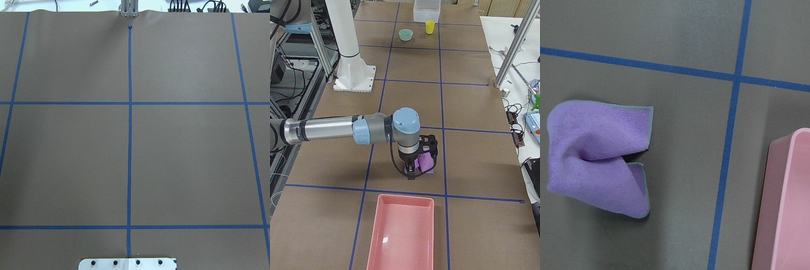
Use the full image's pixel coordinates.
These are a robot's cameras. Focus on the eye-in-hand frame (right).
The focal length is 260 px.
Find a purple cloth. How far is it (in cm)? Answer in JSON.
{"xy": [597, 158], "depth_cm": 33.2}
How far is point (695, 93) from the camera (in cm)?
38.0
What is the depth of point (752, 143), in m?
0.377
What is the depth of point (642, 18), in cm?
38.5
